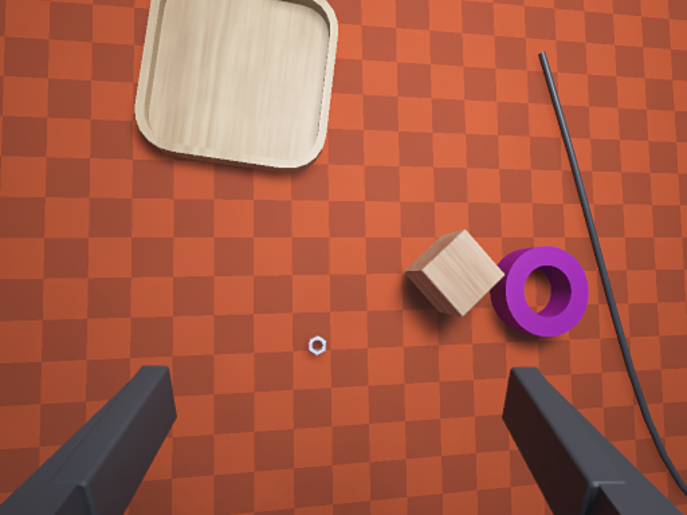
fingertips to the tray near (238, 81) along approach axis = 7.0 inches
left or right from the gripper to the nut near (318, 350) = left
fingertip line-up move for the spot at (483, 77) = right 3.8 inches, up 3.6 inches
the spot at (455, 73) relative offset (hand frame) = right 3.0 inches, up 3.7 inches, forward 8.1 inches
